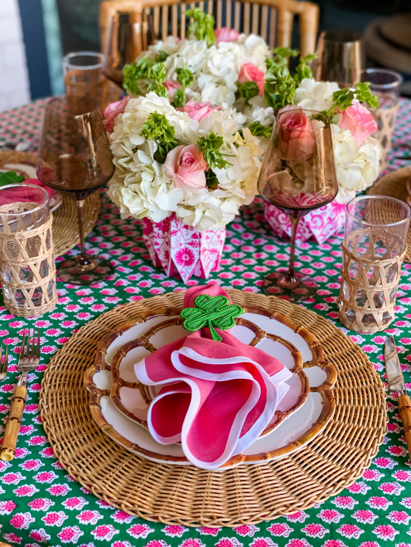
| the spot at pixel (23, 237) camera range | 106 centimeters |
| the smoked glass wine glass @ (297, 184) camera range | 108 centimeters |
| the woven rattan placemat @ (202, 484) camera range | 87 centimeters |
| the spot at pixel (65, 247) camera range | 126 centimeters |
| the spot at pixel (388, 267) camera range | 106 centimeters |
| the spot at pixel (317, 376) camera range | 98 centimeters |
